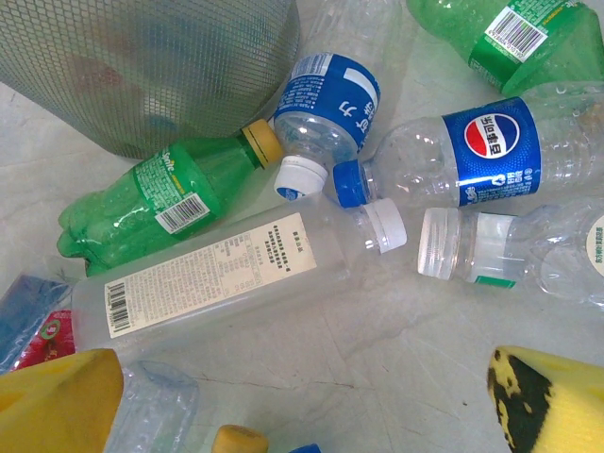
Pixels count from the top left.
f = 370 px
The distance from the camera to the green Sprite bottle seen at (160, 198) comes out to 23.3 centimeters.
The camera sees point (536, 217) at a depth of 18.8 centimeters.
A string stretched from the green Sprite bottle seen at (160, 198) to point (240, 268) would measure 7.3 centimeters.
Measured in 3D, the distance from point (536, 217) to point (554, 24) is 12.0 centimeters.
